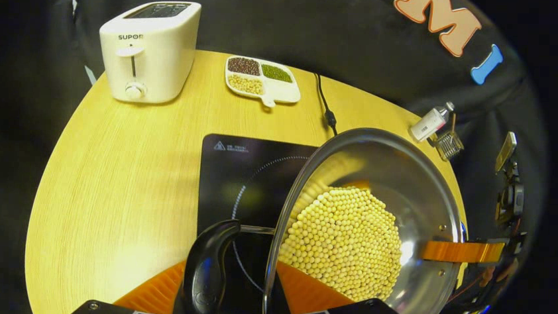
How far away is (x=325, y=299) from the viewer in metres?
0.080

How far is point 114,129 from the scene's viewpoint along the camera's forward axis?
0.747 feet

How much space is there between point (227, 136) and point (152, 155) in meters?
0.103

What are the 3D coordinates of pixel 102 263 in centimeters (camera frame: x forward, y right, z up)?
(13.6, -17.8, -12.8)

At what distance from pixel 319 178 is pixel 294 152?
76 millimetres

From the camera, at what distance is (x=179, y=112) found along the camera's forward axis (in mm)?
290

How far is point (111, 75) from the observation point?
0.204 m

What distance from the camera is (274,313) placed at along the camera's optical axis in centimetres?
7.5

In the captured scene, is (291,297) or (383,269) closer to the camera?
(291,297)

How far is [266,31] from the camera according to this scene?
0.401 m

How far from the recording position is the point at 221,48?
1.396 ft

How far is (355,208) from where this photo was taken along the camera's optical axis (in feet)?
0.726

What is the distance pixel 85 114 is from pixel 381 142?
0.393m

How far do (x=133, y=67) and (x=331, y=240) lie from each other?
330 mm

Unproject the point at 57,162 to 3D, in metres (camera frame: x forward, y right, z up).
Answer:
(0.160, -0.280, -0.001)

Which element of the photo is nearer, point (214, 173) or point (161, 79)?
point (214, 173)

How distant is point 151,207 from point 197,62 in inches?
13.75

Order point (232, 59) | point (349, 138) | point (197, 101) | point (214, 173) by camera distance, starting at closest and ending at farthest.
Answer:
point (349, 138) → point (214, 173) → point (197, 101) → point (232, 59)

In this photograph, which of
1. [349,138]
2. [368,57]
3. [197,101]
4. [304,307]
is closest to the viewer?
[304,307]

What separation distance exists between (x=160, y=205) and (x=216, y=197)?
7.6 centimetres

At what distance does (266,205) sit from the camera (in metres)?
0.210

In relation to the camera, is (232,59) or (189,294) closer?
(189,294)

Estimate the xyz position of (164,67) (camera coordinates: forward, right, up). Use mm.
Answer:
(228, -142, 140)
